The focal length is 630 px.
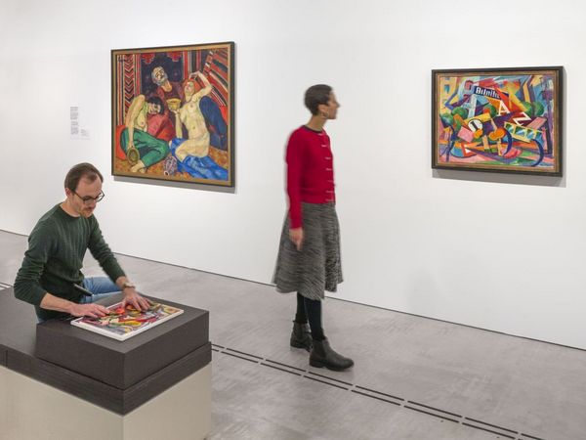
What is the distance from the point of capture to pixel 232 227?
5.60 meters

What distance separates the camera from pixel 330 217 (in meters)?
3.58

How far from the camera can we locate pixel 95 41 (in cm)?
635

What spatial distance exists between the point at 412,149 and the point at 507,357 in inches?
62.3

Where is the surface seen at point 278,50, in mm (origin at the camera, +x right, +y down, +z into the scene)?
(-116, -1385, 5117)

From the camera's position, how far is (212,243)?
5.75 meters

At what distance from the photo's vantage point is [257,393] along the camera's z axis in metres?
3.36

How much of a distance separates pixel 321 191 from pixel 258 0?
2.37 m

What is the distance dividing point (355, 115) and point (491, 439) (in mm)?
2639

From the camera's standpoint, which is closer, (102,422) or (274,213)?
(102,422)

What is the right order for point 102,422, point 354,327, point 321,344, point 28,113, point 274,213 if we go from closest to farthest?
point 102,422
point 321,344
point 354,327
point 274,213
point 28,113

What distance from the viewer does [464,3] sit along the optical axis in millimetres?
4207

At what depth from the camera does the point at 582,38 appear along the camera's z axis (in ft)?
12.6

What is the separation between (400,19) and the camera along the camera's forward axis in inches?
177

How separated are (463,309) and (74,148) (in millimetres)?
4442

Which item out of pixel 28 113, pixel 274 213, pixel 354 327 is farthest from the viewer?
pixel 28 113

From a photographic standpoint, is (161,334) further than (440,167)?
No

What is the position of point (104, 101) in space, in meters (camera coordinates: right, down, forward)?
(-1.91, -1.21, 6.37)

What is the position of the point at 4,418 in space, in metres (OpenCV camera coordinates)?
(-1.23, 0.85, 2.67)

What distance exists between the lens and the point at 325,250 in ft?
11.8

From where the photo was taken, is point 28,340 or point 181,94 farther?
point 181,94

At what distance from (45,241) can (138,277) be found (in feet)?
9.80

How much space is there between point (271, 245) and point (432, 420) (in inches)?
102
